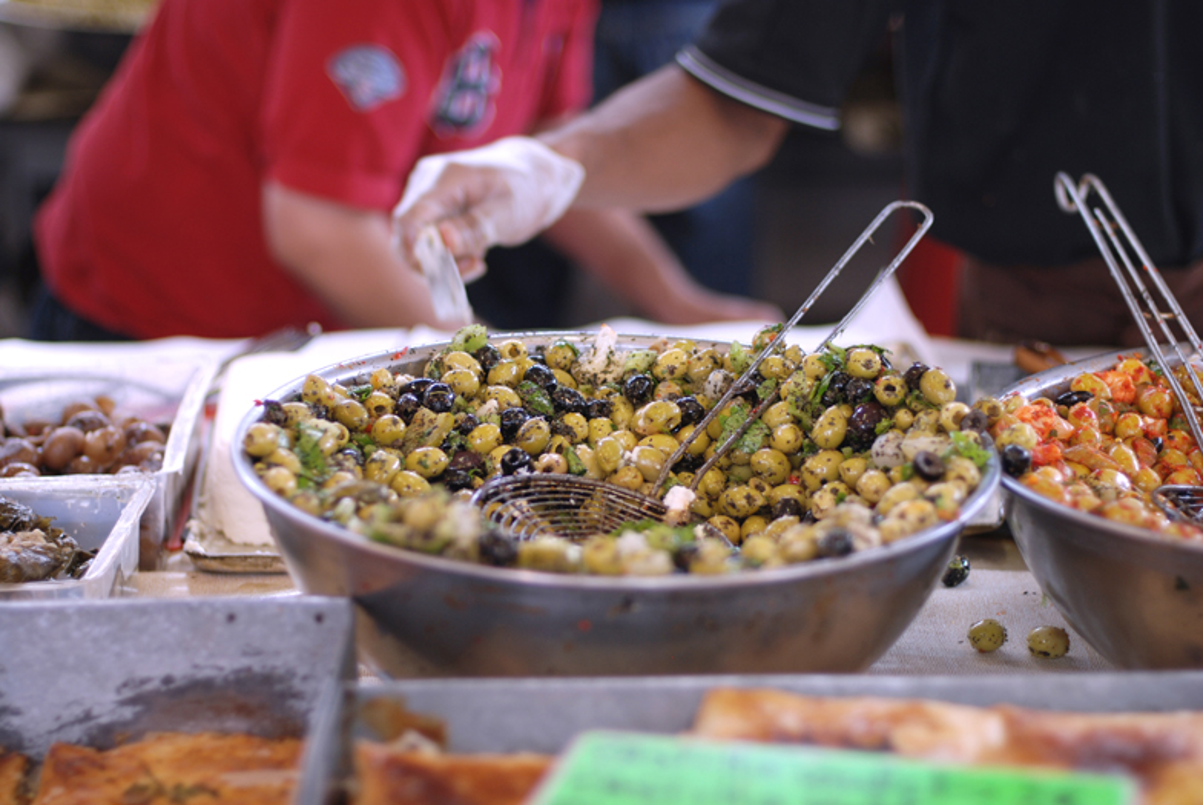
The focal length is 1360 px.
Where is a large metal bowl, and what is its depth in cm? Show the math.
Location: (603, 609)
Opposite edges: (284, 554), (904, 621)
Apparent size = √((904 − 284)² + (621 − 554)²) = 624 px
Actual size ≈ 33.5 cm
Distance from the camera = focal length × actual size / apparent size = 1360 × 33.5 / 624 = 73.0 cm
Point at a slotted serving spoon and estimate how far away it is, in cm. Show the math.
Location: (625, 505)
Opposite edges: (519, 537), (929, 224)
Apparent size = √((929 − 519)² + (537 − 224)²) = 516 px
Actual size ≈ 33.6 cm
Distance from the camera = focal length × actual size / apparent size = 1360 × 33.6 / 516 = 88.6 cm
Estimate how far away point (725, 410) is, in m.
0.967
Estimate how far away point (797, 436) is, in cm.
93.1
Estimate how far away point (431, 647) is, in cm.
75.9
